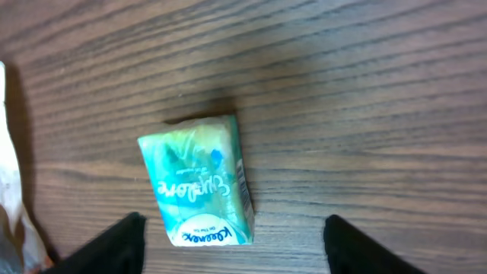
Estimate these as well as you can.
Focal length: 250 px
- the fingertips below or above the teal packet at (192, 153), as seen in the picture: below
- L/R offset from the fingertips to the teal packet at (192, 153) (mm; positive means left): 26
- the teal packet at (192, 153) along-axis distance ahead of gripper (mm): 43
